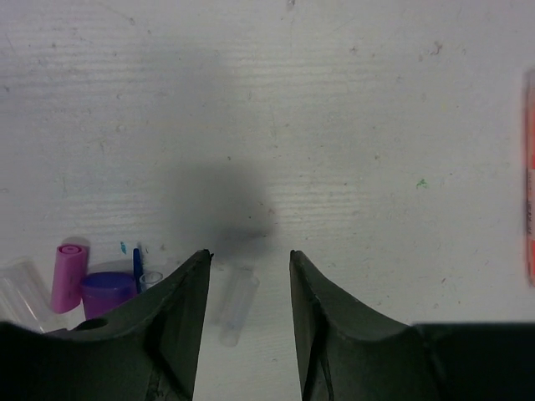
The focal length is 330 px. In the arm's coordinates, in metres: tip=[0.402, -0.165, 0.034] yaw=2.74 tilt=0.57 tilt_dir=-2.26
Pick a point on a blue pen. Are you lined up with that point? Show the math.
Blue pen: at (136, 255)
Where the gripper would land: (249, 238)
Error right in the image ~ -0.056 m
Error up in the image ~ -0.004 m
Image right, in the arm's axes = (cos(yaw), sin(yaw)) = (cos(2.74), sin(2.74)) = (-0.920, 0.391)
Image up, in the arm's axes = (-sin(yaw), cos(yaw)) = (-0.391, -0.920)
Move = error right * image right + error up * image up = -0.056 * (-0.920, 0.391) + (-0.004) * (-0.391, -0.920) = (0.053, -0.018) m
Goal = tip + move = (0.402, -0.165) + (0.053, -0.018) = (0.455, -0.183) m
Distance to move = sqrt(0.053**2 + (-0.018)**2) = 0.056 m
Lined up (within 0.02 m)? 0.056 >= 0.02, so no
